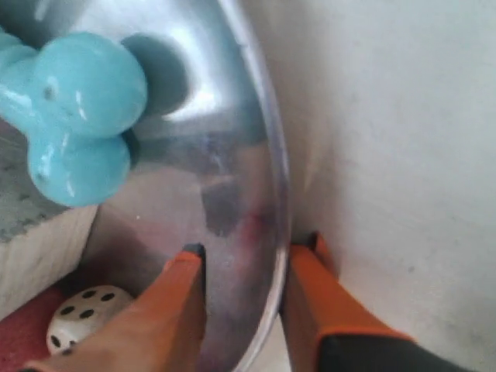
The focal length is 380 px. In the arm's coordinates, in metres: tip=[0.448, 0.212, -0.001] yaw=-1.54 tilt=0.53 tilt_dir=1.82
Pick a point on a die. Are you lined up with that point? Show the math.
Die: at (81, 322)
Where the gripper would land: (245, 272)
Error right in the picture ≈ -0.053 m
Error up in the picture ≈ -0.028 m
Picture right, in the arm's axes = (cos(yaw), sin(yaw)) = (cos(-1.54), sin(-1.54)) = (0.031, -1.000)
Picture up, in the arm's axes = (-sin(yaw), cos(yaw)) = (1.000, 0.031)
Move = error right · picture right + error up · picture up = -0.053 · (0.031, -1.000) + (-0.028) · (1.000, 0.031) = (-0.030, 0.052) m
Target = tip + move = (0.448, 0.212) + (-0.030, 0.052) = (0.418, 0.264) m
Length of the move = √((-0.030)² + 0.052²) = 0.060 m
Lined up (within 0.02 m)? 0.060 ≥ 0.02, so no
